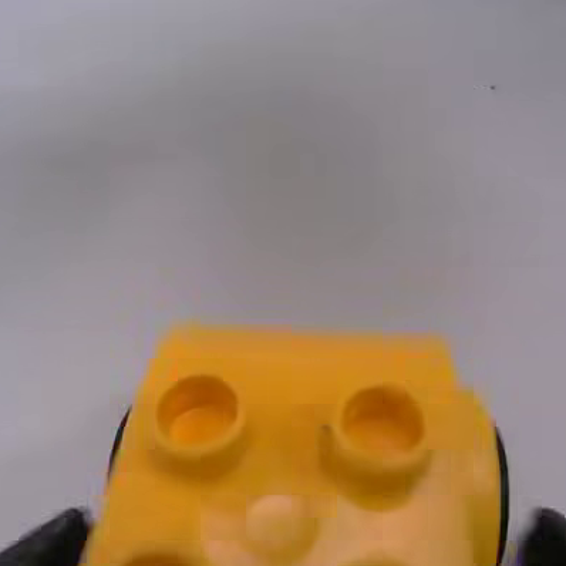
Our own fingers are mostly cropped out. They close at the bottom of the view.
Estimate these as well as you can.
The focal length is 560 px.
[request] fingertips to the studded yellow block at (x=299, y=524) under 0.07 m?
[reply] Yes.
